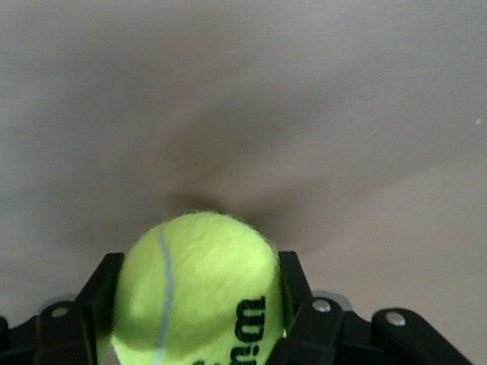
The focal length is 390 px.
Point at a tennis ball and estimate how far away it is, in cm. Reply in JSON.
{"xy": [198, 303], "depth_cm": 11.7}
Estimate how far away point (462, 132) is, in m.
0.174
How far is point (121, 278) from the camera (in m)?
0.134
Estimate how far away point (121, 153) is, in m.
0.166
